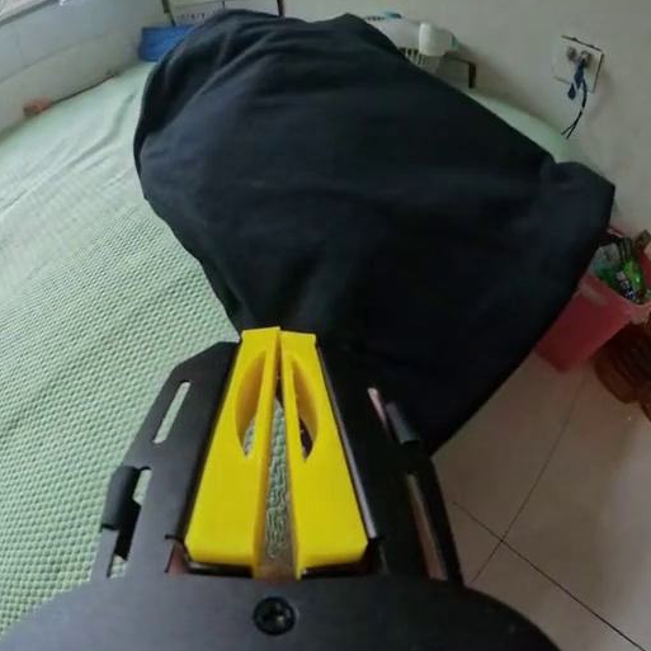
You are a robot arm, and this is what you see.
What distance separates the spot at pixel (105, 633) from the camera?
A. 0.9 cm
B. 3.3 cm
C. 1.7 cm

B

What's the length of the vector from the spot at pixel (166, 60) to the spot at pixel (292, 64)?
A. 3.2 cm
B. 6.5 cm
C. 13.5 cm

C

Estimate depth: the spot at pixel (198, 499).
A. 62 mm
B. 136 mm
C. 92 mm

A

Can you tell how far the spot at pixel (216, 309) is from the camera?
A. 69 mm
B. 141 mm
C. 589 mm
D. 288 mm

D

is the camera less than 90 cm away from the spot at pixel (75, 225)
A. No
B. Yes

B

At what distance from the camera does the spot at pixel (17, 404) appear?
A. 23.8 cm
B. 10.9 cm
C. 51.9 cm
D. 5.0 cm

A

